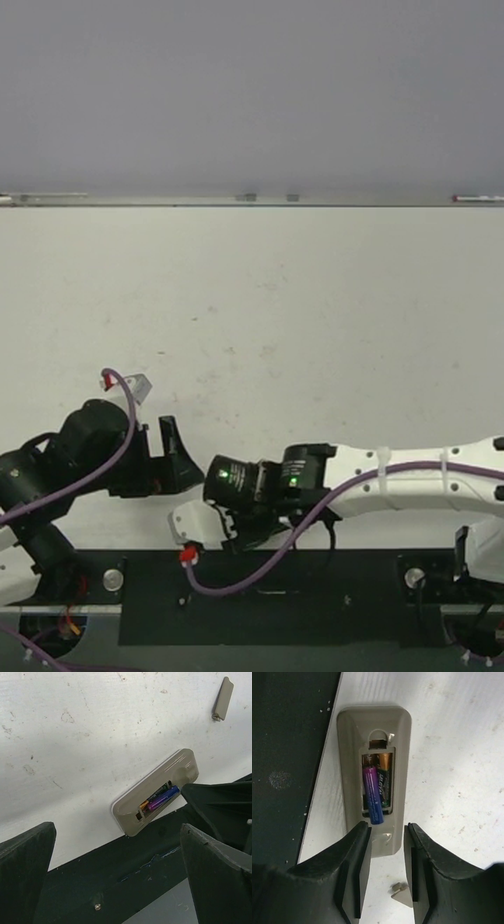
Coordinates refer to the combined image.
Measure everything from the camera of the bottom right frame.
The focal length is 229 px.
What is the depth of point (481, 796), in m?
0.23
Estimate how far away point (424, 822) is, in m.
0.23
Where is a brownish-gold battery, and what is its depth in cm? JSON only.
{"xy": [384, 777], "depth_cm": 16.3}
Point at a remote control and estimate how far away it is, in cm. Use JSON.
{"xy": [349, 751], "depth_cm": 14.7}
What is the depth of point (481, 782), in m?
0.22
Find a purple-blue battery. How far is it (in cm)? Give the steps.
Pixel: (371, 790)
Edges: (368, 766), (377, 824)
Size in the image = √((377 - 368)² + (824 - 766)²) = 59 px
Actual size ≈ 4.3 cm
Distance from the camera = focal length · actual size / size in the image = 229 · 4.3 / 59 = 16.7 cm
